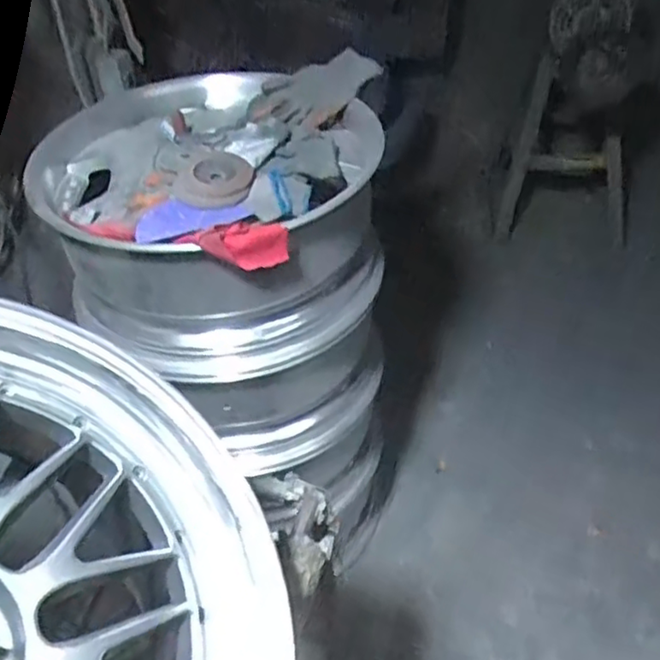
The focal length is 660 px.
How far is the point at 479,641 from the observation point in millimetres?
1226

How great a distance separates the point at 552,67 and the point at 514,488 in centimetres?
106.0

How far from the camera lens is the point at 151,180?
2.812 feet

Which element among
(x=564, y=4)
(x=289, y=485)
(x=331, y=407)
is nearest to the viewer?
(x=289, y=485)

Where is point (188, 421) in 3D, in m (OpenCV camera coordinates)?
(-0.121, 0.079, 0.569)

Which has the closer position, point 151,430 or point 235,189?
point 151,430

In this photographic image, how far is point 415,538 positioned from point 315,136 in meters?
0.87

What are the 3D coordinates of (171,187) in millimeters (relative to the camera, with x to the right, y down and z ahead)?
(-198, -178, 828)

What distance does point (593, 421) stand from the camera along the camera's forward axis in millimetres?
1606

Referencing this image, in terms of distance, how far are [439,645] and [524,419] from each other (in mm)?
588

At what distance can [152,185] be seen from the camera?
2.788ft

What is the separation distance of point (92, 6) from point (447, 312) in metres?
1.46

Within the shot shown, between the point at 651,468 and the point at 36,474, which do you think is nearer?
the point at 36,474

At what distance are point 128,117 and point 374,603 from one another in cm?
95.7

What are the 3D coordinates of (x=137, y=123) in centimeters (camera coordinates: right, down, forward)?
(-30.2, -32.3, 103.9)

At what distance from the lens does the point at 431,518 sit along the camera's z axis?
4.643 feet

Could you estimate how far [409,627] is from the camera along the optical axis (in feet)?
4.05

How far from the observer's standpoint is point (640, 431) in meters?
1.60

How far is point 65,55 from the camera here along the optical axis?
112.5 centimetres

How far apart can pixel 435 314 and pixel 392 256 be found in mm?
255

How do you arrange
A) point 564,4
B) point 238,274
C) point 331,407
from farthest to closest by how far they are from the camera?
point 564,4 > point 331,407 > point 238,274

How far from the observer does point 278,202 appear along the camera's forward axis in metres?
0.83

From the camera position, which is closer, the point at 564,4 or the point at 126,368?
the point at 126,368
